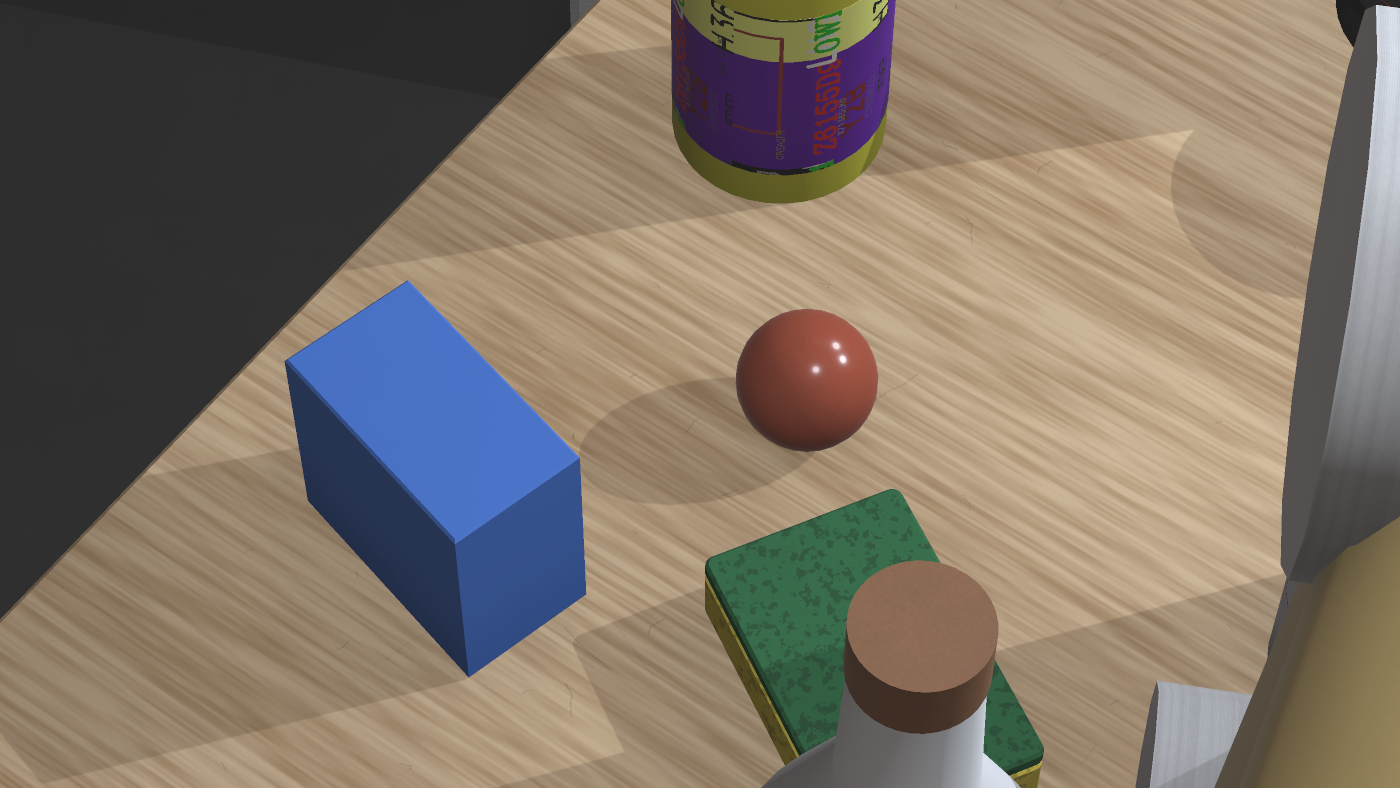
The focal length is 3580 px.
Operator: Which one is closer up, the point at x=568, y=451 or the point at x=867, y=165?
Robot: The point at x=568, y=451
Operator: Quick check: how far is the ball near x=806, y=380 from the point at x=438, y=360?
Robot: 11.3 cm
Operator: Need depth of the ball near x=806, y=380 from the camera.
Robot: 105.3 cm
